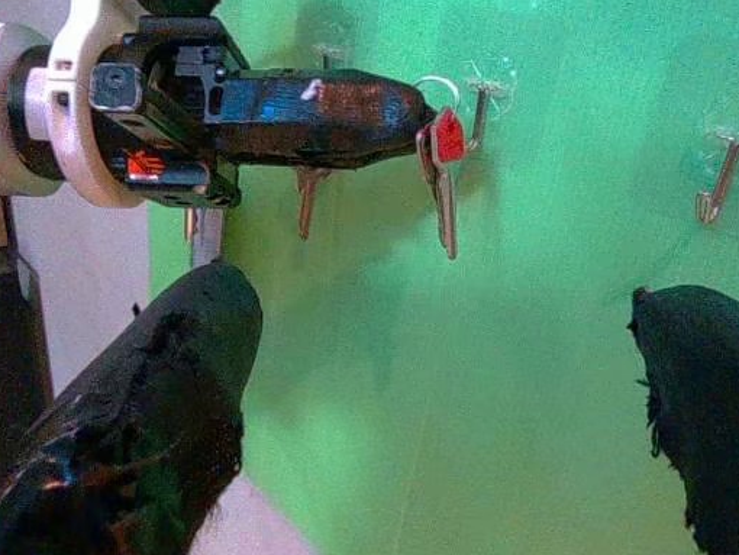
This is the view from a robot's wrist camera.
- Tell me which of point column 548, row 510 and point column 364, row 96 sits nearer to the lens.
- point column 364, row 96
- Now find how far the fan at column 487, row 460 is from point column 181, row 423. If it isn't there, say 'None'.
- None
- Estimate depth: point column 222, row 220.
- around 34.8 cm
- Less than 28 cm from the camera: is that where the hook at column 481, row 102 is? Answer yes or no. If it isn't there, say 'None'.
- yes
